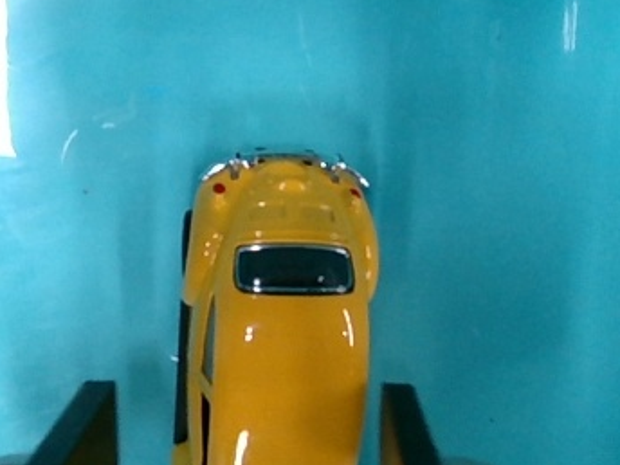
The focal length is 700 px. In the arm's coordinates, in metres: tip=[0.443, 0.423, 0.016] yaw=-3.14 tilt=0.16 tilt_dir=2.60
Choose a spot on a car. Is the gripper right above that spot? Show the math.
Car: at (274, 379)
Spot straight below the gripper: (248, 416)
Gap right in the image ≈ 0.005 m
Gap up in the image ≈ 0.018 m
Image right, in the arm's axes = (cos(yaw), sin(yaw)) = (cos(-3.14), sin(-3.14)) = (-1.000, -0.002)
Image up, in the arm's axes = (-sin(yaw), cos(yaw)) = (0.002, -1.000)
Move = gap right × image right + gap up × image up = 0.005 × (-1.000, -0.002) + 0.018 × (0.002, -1.000) = (-0.005, -0.018) m
New position = tip + move = (0.443, 0.423) + (-0.005, -0.018) = (0.438, 0.405) m
Length of the move = √((-0.005)² + (-0.018)²) = 0.019 m
Lined up (within 0.02 m)? 0.019 < 0.02, so yes
